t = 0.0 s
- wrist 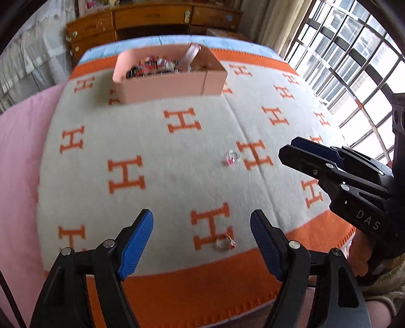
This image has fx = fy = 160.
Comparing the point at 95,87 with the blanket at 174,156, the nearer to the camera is the blanket at 174,156.
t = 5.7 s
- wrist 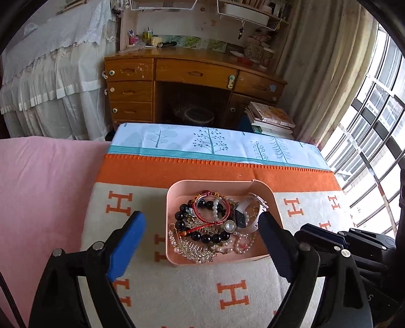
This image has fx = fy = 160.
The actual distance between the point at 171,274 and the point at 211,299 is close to seven centimetres.
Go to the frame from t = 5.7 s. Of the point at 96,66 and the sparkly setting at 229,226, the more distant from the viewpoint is the point at 96,66.
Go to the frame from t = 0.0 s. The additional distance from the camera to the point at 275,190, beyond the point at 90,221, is six centimetres.
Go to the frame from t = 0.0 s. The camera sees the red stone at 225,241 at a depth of sixteen centimetres.
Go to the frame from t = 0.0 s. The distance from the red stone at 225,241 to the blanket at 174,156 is twelve centimetres.
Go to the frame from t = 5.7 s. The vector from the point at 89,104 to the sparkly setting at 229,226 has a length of one hundred thirteen centimetres.
